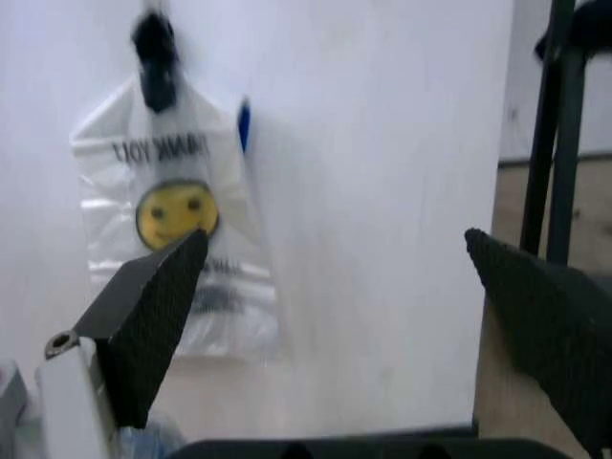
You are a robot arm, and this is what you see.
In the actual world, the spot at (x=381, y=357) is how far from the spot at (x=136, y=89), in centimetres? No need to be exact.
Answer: 52cm
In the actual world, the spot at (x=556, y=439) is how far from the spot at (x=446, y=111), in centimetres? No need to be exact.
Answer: 56cm
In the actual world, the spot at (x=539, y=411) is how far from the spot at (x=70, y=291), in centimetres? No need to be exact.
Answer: 96cm
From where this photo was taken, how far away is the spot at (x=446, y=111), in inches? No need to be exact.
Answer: 18in
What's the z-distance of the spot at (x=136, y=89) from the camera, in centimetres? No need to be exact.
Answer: 44cm
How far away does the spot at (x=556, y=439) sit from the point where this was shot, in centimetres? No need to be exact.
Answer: 62cm
